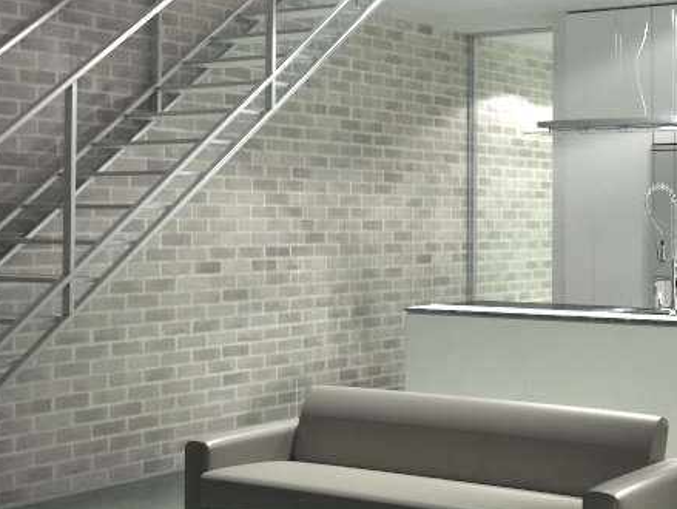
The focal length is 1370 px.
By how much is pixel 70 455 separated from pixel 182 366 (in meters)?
0.97

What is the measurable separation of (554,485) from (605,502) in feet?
2.55

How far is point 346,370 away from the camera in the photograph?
9.63 meters

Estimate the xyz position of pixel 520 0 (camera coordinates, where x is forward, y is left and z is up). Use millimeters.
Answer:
(9195, -1240, 1728)

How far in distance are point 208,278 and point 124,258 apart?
1.86 meters

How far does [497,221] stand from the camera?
1075 cm

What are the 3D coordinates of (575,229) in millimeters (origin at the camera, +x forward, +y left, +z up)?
(9625, -1684, 180)

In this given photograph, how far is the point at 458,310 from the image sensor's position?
800 cm

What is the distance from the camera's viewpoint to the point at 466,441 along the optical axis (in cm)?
598

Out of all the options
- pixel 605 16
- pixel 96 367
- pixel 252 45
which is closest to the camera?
pixel 96 367

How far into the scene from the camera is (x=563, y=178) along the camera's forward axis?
9680 millimetres

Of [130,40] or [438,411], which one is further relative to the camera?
[130,40]

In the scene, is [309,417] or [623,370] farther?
[623,370]

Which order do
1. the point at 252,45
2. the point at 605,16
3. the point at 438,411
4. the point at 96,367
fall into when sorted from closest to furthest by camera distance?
1. the point at 438,411
2. the point at 96,367
3. the point at 252,45
4. the point at 605,16

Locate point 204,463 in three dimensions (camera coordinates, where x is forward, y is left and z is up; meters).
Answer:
(6.06, 0.58, -0.91)

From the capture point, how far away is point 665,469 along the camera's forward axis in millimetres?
5321

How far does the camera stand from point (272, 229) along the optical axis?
8.93 metres

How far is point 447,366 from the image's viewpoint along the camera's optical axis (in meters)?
8.06

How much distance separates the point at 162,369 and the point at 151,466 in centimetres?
56

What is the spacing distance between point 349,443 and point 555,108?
4156 mm

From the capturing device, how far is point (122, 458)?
311 inches

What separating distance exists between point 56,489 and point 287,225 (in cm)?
242

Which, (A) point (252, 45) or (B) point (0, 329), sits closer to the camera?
(B) point (0, 329)
